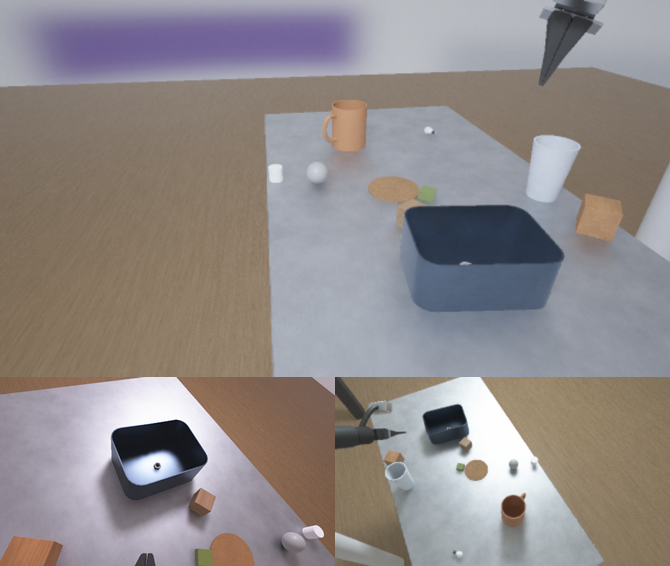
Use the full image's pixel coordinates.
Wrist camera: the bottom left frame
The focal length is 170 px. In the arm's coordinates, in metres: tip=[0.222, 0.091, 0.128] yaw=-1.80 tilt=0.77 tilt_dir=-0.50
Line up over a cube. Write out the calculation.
Cube: at (30, 552)
Where the gripper would land if it went straight down: (125, 564)
Offset right in the image: about -0.127 m
Offset up in the image: about 0.011 m
Image right, in the arm's axes = (cos(yaw), sin(yaw)) = (cos(-1.80), sin(-1.80)) = (-0.227, -0.974)
Image up, in the arm's axes = (-sin(yaw), cos(yaw)) = (0.974, -0.227)
Move = offset right * image right + offset up * image up = -0.127 * (-0.227, -0.974) + 0.011 * (0.974, -0.227) = (0.040, 0.121) m
Goal = tip + move = (0.222, 0.091) + (0.040, 0.121) = (0.262, 0.212) m
Distance to move = sqrt(0.040^2 + 0.121^2) = 0.127 m
Lined up before moving (within 0.02 m)? 0.127 >= 0.02, so no
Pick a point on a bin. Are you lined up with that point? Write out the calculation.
Bin: at (153, 448)
Where the gripper would land if it went straight down: (125, 564)
Offset right in the image: about 0.035 m
Offset up in the image: about 0.251 m
Image right, in the arm's axes = (cos(yaw), sin(yaw)) = (cos(-1.80), sin(-1.80)) = (-0.227, -0.974)
Image up, in the arm's axes = (-sin(yaw), cos(yaw)) = (0.974, -0.227)
Move = offset right * image right + offset up * image up = 0.035 * (-0.227, -0.974) + 0.251 * (0.974, -0.227) = (0.237, -0.091) m
Goal = tip + move = (0.222, 0.091) + (0.237, -0.091) = (0.459, 0.000) m
Distance to move = sqrt(0.237^2 + (-0.091)^2) = 0.254 m
Lined up (within 0.02 m)? 0.254 >= 0.02, so no
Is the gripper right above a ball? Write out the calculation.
Ball: at (293, 542)
Where the gripper would land if it went straight down: (125, 564)
Offset right in the image: about 0.343 m
Offset up in the image: about 0.042 m
Image right, in the arm's axes = (cos(yaw), sin(yaw)) = (cos(-1.80), sin(-1.80)) = (-0.227, -0.974)
Image up, in the arm's axes = (-sin(yaw), cos(yaw)) = (0.974, -0.227)
Move = offset right * image right + offset up * image up = 0.343 * (-0.227, -0.974) + 0.042 * (0.974, -0.227) = (-0.037, -0.344) m
Goal = tip + move = (0.222, 0.091) + (-0.037, -0.344) = (0.185, -0.253) m
Distance to move = sqrt((-0.037)^2 + (-0.344)^2) = 0.346 m
Lined up (within 0.02 m)? 0.346 >= 0.02, so no
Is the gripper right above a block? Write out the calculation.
Block: at (203, 558)
Where the gripper would land if it went straight down: (125, 564)
Offset right in the image: about 0.139 m
Offset up in the image: about 0.011 m
Image right, in the arm's axes = (cos(yaw), sin(yaw)) = (cos(-1.80), sin(-1.80)) = (-0.227, -0.974)
Image up, in the arm's axes = (-sin(yaw), cos(yaw)) = (0.974, -0.227)
Move = offset right * image right + offset up * image up = 0.139 * (-0.227, -0.974) + 0.011 * (0.974, -0.227) = (-0.021, -0.138) m
Goal = tip + move = (0.222, 0.091) + (-0.021, -0.138) = (0.201, -0.047) m
Distance to move = sqrt((-0.021)^2 + (-0.138)^2) = 0.140 m
Lined up (within 0.02 m)? 0.140 >= 0.02, so no
